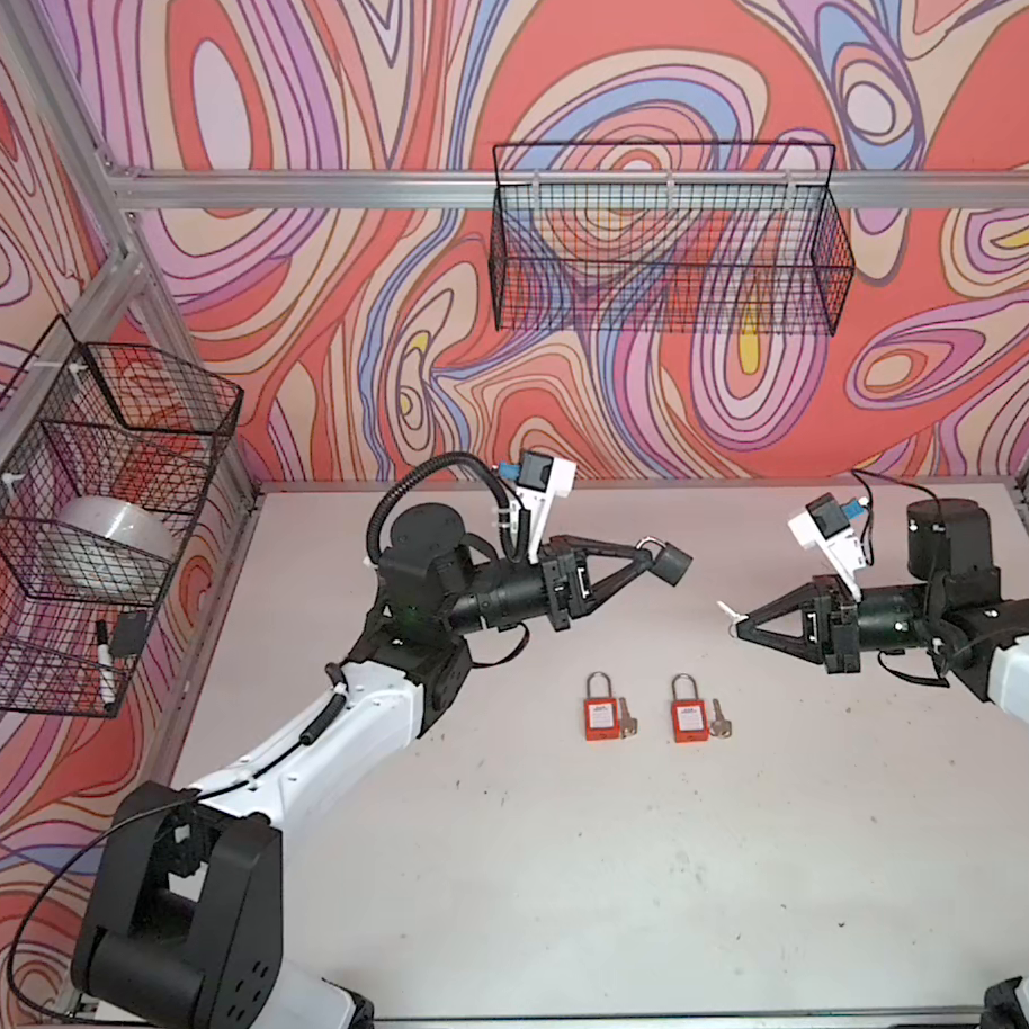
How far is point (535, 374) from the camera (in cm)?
113.8
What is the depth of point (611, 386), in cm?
116.2
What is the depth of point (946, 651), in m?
0.648
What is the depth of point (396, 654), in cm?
64.2
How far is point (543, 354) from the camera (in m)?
1.118
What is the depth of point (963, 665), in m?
0.640
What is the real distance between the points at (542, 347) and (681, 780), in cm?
59.2
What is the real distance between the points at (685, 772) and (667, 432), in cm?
51.8
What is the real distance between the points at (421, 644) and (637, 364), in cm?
62.2
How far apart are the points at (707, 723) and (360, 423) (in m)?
0.651
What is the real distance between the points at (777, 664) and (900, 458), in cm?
65.6
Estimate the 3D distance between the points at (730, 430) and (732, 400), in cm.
5.5
